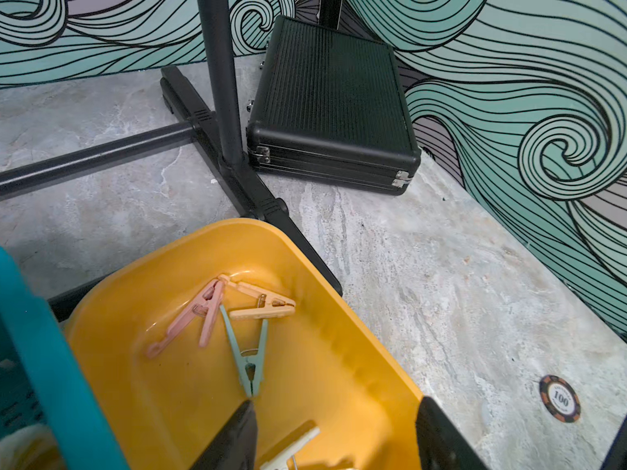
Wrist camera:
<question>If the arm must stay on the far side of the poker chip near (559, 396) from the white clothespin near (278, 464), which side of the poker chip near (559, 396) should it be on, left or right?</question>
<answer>right</answer>
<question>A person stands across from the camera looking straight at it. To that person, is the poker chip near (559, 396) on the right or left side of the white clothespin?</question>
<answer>left</answer>
